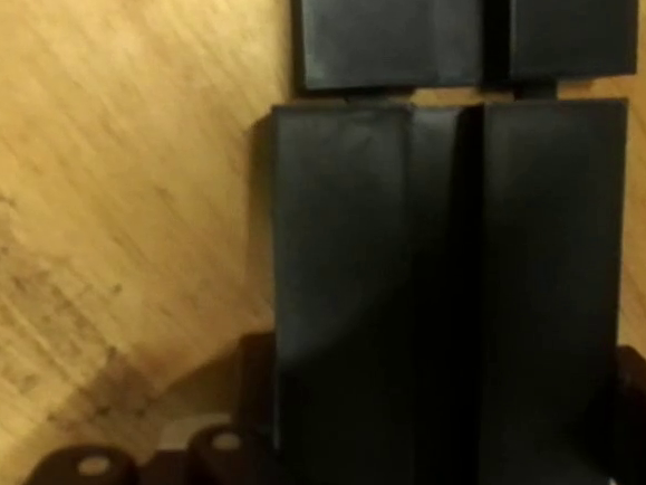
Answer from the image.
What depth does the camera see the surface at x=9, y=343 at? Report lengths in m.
0.154 m
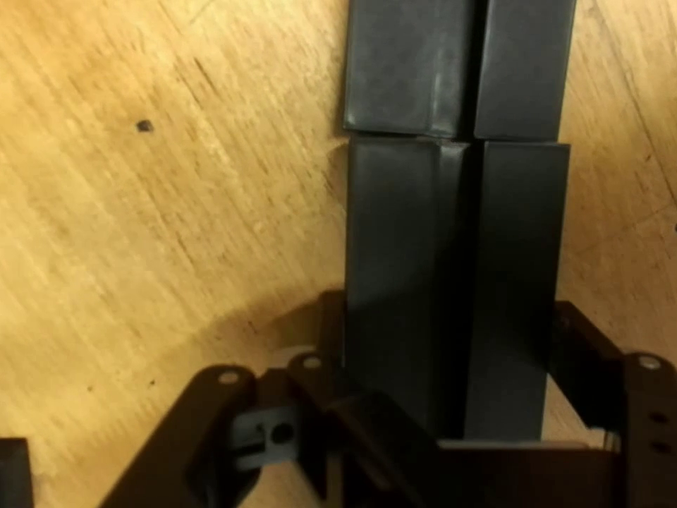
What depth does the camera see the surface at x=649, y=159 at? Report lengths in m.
0.168 m
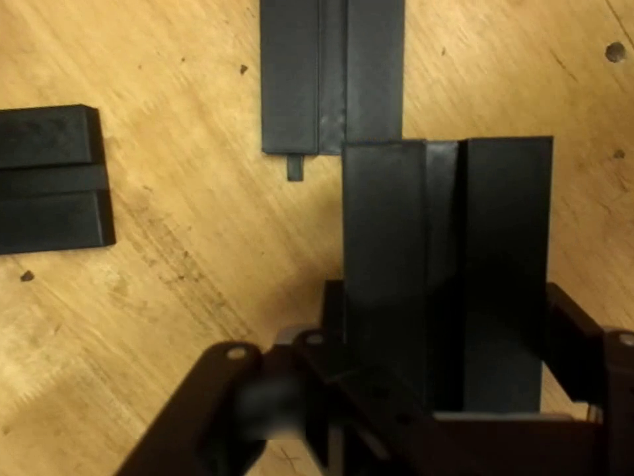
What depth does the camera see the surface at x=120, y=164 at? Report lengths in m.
0.237 m
